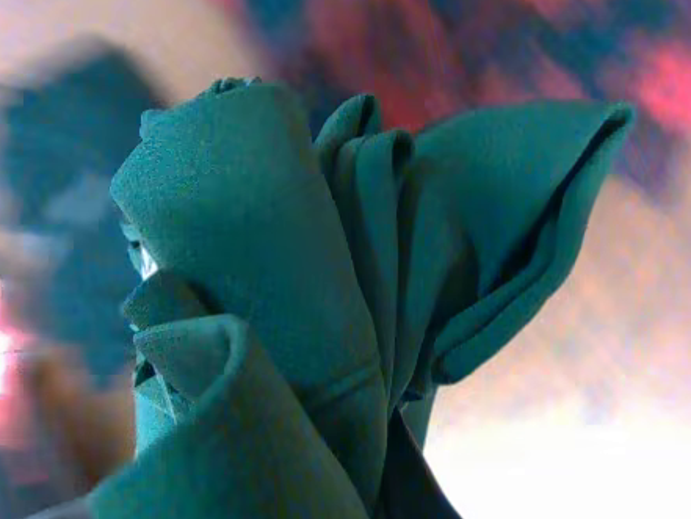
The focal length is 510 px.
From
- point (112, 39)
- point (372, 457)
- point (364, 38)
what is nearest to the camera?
point (372, 457)

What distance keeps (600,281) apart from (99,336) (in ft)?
0.90

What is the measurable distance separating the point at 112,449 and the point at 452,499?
19.9 cm

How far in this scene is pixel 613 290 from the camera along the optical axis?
0.22m

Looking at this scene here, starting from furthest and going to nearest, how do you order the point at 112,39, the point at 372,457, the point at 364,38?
the point at 112,39 > the point at 364,38 > the point at 372,457

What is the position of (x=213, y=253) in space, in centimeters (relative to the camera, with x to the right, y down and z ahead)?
(-2.2, -0.1, 8.2)

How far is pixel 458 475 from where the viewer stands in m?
0.24

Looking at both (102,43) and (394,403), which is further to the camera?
(102,43)

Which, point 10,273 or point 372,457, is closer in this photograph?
point 372,457

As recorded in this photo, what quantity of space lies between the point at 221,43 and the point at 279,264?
24.4 centimetres

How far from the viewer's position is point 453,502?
0.776ft

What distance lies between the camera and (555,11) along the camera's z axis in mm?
229

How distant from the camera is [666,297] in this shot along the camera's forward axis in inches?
8.39

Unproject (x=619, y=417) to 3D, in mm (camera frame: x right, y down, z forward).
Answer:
(114, 66, 217)

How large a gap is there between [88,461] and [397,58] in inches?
11.57

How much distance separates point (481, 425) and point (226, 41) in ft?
0.79

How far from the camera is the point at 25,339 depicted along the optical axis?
32.4 cm

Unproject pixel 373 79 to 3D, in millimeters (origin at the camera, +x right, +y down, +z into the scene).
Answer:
(14, -90, 254)

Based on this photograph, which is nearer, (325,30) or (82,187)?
(325,30)

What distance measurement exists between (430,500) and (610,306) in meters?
0.19

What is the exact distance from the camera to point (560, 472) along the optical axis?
0.22 m

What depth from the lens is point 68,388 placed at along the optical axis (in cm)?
31.2

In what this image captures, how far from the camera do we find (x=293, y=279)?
82 millimetres
